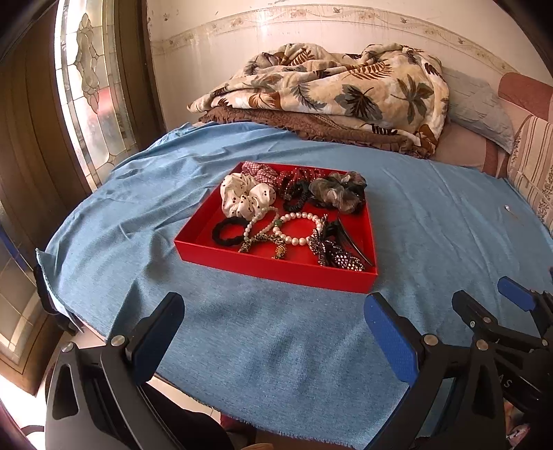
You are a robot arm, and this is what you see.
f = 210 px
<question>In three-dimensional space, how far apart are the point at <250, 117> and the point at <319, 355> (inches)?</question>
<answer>29.2 in.</answer>
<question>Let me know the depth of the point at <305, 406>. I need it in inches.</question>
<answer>5.5 in.</answer>
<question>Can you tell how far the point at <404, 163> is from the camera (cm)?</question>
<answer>48.3 cm.</answer>
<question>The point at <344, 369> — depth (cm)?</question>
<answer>15.9 cm.</answer>
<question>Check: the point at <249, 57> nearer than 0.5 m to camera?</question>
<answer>Nope.</answer>
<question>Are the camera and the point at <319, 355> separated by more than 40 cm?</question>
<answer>Nope.</answer>
